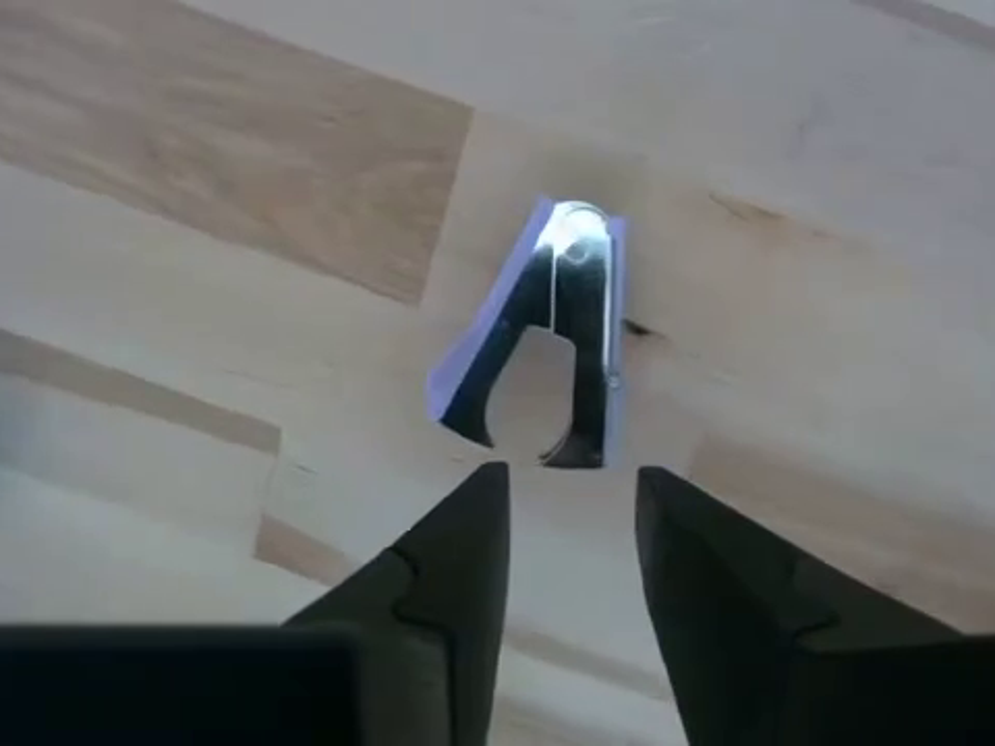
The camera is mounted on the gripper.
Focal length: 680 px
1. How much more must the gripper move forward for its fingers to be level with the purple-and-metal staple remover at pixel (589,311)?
About 4.3 cm along the axis.
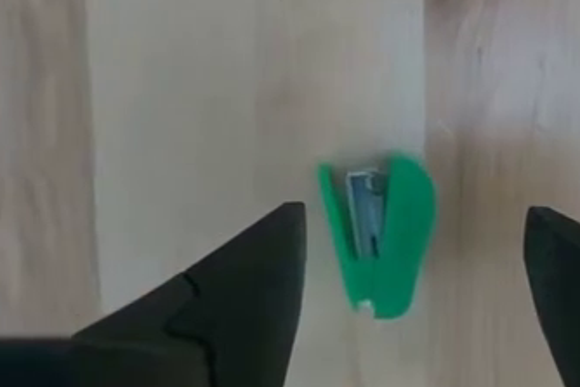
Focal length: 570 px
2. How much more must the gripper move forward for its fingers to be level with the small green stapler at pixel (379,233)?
About 2.2 cm along the axis.
